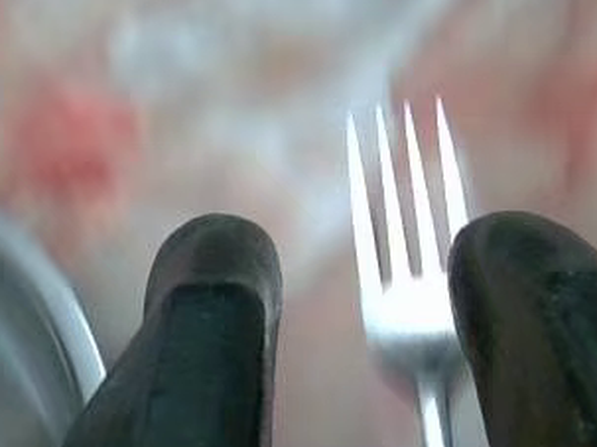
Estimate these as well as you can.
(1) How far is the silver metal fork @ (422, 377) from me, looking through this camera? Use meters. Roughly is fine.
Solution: 0.14 meters
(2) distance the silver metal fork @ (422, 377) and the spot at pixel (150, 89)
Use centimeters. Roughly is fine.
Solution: 11 centimeters
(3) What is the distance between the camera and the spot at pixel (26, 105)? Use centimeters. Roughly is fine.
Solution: 21 centimeters
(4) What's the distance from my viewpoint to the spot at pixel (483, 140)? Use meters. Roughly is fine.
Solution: 0.17 meters
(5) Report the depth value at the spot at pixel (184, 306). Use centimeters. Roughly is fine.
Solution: 7 centimeters
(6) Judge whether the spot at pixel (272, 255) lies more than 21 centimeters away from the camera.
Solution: no
